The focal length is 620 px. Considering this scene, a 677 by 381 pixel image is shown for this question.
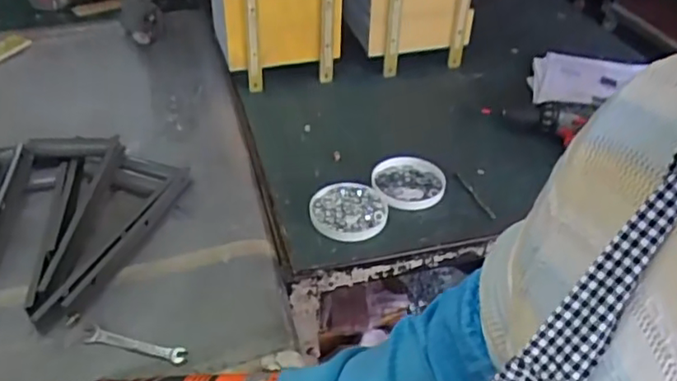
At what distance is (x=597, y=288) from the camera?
22.4 centimetres

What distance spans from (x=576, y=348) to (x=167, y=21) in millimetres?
1552

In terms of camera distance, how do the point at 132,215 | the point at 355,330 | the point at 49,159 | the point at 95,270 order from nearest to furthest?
the point at 95,270 → the point at 132,215 → the point at 49,159 → the point at 355,330

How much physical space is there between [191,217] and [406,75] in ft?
1.938

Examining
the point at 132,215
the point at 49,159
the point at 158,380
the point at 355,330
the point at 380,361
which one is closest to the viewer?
the point at 380,361

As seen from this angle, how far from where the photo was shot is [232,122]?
1.070 m

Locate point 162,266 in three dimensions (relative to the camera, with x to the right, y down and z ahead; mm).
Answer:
(-215, 93, 753)

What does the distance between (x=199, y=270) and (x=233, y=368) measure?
0.142m

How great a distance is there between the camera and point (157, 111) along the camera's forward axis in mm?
1113

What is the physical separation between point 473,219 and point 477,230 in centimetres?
2.2

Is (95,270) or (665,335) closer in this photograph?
(665,335)

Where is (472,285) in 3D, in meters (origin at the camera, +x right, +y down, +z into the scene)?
(0.089, 0.063, 0.409)

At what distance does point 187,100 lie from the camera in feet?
3.686

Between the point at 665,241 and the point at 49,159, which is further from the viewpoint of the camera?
the point at 49,159

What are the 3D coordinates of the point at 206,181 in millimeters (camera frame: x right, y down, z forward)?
(-195, -14, 908)

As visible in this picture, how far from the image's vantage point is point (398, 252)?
78.7cm

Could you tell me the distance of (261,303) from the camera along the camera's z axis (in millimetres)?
713

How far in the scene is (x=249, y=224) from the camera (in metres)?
0.830

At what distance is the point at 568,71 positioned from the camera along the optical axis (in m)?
1.195

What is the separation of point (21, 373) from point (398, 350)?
441 millimetres

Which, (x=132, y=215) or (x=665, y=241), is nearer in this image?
(x=665, y=241)

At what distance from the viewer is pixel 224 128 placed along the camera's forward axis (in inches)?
41.29

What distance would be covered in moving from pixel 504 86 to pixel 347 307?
533mm
